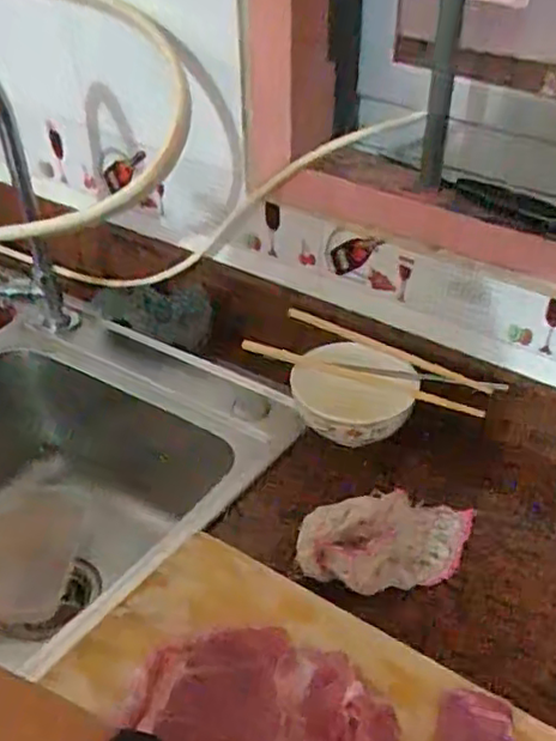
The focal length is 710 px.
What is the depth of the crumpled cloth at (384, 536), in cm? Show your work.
Edge pixels: (295, 543), (466, 542)
Real size ≈ 13.8 cm
Apparent size = √((466 − 295)² + (543 − 542)²) = 171 px
Distance from the camera = focal length × real size / apparent size = 710 × 13.8 / 171 = 57.3 cm
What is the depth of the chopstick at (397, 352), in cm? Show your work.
Edge pixels: (288, 313), (503, 391)
Real size ≈ 22.3 cm
Apparent size = √((503 − 288)² + (391 − 313)²) = 229 px
Distance from the camera = focal length × real size / apparent size = 710 × 22.3 / 229 = 69.1 cm
